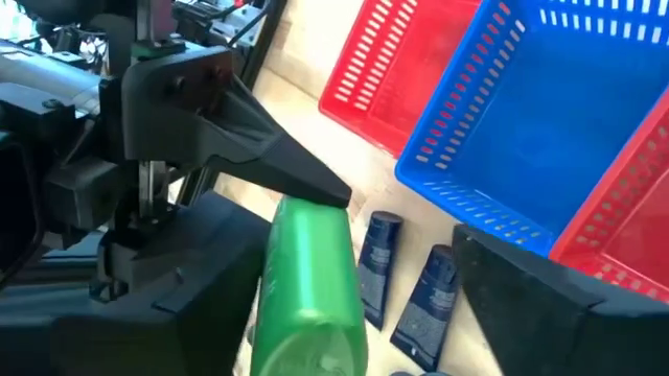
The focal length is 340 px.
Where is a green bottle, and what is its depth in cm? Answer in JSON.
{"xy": [309, 343], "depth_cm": 7.2}
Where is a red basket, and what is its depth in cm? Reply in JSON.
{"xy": [408, 31], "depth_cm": 31.8}
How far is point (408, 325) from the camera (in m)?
0.276
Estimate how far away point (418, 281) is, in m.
0.263
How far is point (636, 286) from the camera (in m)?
0.183
